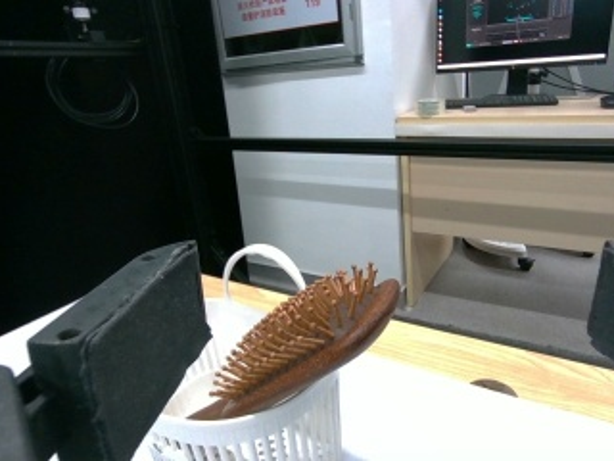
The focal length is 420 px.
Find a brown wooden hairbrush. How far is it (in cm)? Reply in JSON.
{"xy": [321, 329], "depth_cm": 20.8}
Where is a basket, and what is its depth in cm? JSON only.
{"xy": [292, 431], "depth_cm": 24.9}
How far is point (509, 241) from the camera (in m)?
1.382
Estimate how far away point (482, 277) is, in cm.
180.8
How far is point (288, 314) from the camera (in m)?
0.235
